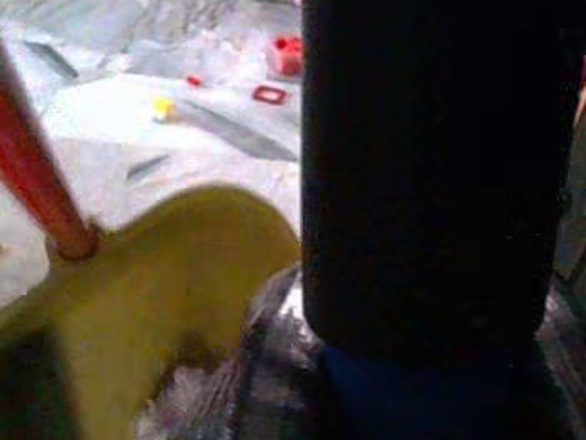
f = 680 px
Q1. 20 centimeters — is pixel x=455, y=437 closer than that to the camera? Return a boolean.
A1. True

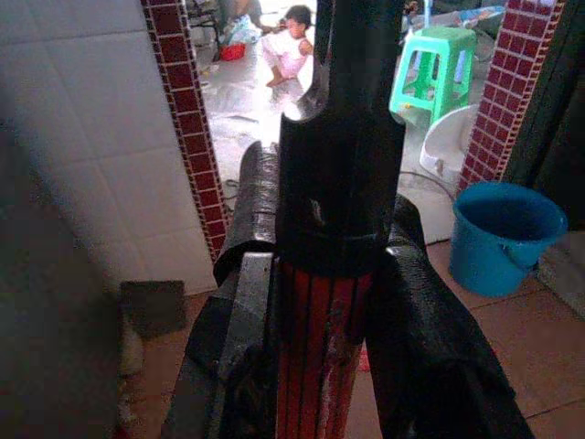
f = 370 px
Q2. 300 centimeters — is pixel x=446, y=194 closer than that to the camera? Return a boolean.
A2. True

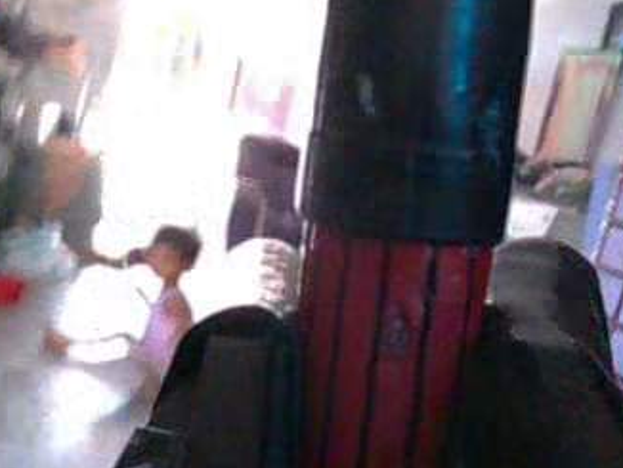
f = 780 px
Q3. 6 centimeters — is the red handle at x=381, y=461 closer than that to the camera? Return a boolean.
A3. False

